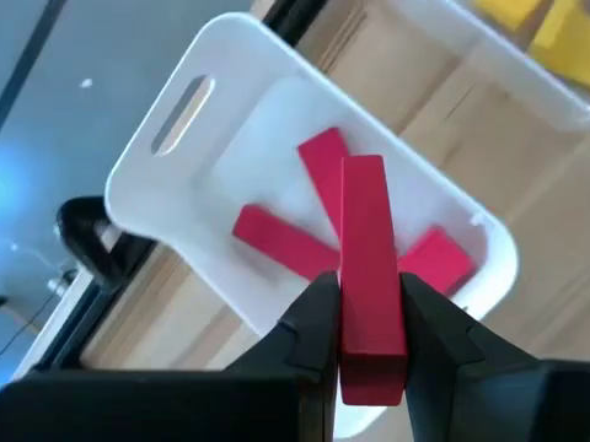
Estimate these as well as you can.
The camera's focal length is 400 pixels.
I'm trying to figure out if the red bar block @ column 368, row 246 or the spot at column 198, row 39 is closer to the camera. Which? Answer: red bar block @ column 368, row 246
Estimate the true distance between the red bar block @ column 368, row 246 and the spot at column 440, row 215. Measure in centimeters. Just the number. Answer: 15.9
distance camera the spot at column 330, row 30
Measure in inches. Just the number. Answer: 10.4
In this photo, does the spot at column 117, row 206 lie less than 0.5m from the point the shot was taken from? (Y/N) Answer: Y.
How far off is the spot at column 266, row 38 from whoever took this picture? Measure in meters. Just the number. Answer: 0.208
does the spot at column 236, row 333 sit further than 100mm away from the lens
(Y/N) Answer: Y.
